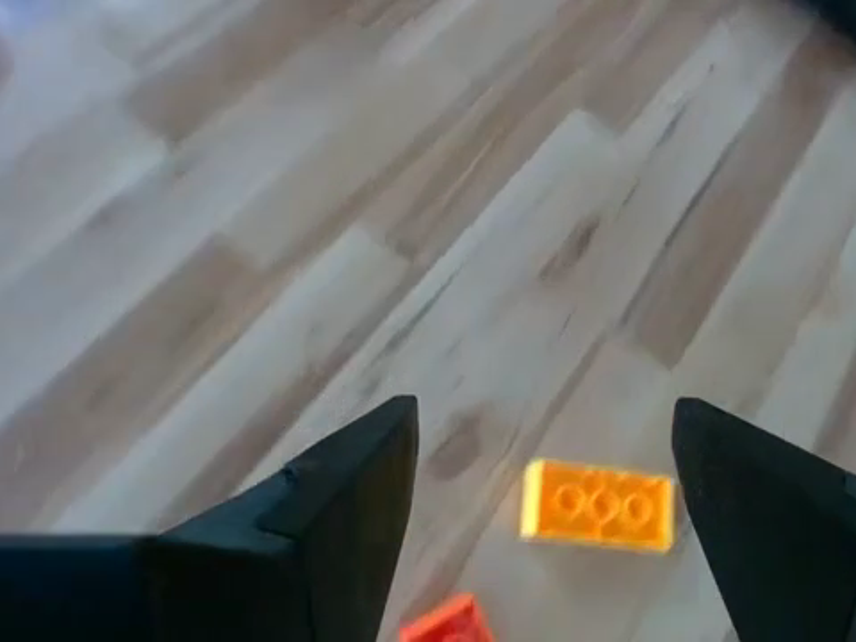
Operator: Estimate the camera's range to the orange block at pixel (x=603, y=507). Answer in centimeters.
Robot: 25.5 centimeters
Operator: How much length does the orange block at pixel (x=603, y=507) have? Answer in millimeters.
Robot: 68 millimeters
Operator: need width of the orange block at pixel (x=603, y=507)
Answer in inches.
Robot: 1.3 inches
